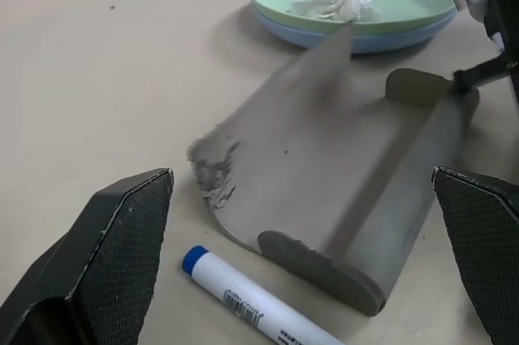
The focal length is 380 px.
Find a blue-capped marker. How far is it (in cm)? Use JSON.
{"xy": [299, 336], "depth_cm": 13.4}
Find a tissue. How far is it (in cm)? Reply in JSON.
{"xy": [340, 1], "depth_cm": 31.1}
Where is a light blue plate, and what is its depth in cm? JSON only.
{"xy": [391, 42], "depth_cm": 28.9}
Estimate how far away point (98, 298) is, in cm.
6.1
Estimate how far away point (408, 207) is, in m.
0.157
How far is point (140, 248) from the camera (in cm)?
7.9
